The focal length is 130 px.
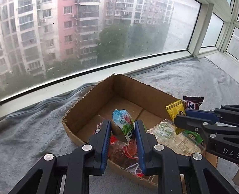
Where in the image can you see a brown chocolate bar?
(193,103)

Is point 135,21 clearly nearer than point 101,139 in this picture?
No

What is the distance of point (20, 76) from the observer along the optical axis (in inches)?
9.06

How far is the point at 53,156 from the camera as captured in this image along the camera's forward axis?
0.211ft

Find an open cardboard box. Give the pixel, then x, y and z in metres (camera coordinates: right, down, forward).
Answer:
[88, 104], at (-0.059, 0.015, 0.237)

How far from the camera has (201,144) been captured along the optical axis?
18.9 centimetres

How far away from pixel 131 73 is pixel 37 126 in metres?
0.30

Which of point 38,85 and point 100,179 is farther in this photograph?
point 38,85

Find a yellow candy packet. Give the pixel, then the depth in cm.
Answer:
(175,109), 17.8 cm

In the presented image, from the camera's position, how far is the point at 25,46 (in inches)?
7.88

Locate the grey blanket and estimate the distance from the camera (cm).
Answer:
[22, 139], 19.7 cm

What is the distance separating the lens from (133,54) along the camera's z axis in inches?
15.99

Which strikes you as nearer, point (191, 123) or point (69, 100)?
point (191, 123)

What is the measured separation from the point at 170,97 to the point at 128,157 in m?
0.15

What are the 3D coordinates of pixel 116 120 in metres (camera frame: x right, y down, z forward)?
(-0.003, 0.021, 0.114)

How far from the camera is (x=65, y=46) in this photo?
0.853 feet

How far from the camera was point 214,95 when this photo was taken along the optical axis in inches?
14.56

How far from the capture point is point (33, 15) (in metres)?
0.17

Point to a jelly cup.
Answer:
(123, 123)

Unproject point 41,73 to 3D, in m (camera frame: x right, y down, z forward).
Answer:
(-0.191, -0.055, 0.264)

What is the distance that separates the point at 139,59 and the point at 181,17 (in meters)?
0.27

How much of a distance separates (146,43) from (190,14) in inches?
11.56
